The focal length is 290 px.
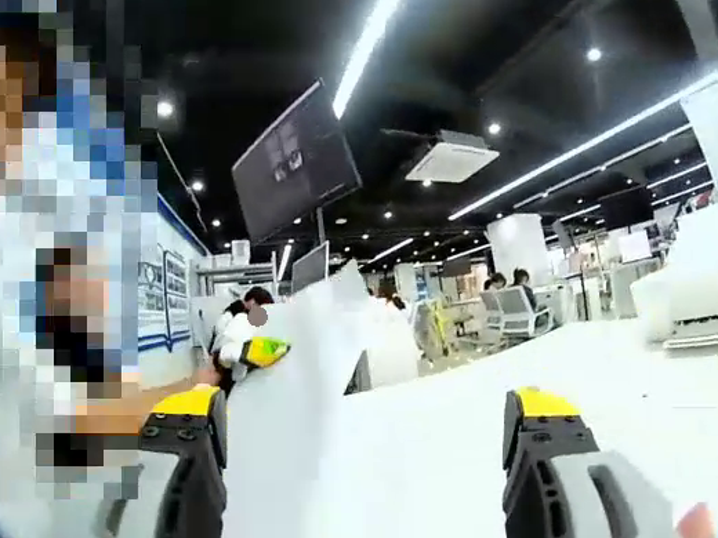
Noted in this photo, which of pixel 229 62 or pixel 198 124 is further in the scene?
pixel 198 124

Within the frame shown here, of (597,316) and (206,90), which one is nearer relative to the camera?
(206,90)

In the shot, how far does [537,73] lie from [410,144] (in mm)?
1760

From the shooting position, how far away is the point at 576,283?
2.955 metres

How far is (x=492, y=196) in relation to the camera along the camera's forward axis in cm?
464.7

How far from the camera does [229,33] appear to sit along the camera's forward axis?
1422 mm

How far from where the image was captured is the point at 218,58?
1625 millimetres

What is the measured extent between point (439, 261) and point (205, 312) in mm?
4057

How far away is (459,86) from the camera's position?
228.3 cm

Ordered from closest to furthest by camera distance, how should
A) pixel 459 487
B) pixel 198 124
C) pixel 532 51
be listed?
pixel 459 487 → pixel 532 51 → pixel 198 124

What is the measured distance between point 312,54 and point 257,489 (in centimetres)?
250.9

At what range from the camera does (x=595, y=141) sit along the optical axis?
264.7cm

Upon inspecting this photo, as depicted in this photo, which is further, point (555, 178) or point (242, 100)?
point (555, 178)

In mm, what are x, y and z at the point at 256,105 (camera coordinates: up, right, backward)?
(1520, -968, -2275)

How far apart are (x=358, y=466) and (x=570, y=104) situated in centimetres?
385.0

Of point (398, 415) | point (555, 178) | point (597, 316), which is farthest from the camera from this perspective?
point (555, 178)

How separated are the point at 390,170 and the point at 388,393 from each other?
3633mm

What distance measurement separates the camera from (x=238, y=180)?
1.064m

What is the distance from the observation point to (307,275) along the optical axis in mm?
928

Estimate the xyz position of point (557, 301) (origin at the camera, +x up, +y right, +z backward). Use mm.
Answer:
(-402, 2358, -2864)

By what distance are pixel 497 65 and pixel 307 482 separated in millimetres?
3023

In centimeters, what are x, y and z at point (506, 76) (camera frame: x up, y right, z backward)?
(186.2, 141.8, -208.1)

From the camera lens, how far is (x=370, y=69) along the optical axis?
2.052 metres
